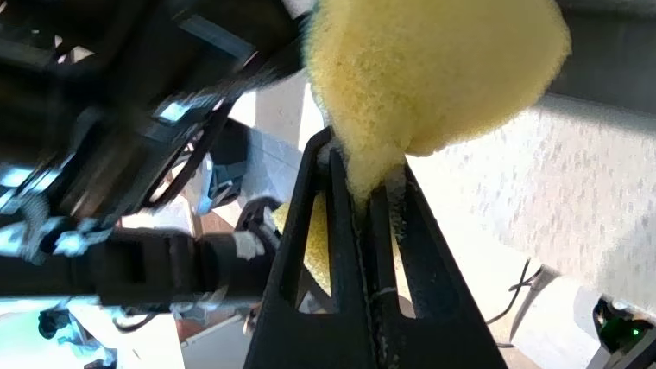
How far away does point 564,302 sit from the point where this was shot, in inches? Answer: 44
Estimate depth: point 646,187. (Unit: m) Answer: 0.28
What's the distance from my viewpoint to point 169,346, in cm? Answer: 153
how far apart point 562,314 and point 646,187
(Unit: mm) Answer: 943
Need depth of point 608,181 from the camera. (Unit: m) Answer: 0.29
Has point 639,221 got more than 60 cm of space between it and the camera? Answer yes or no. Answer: No
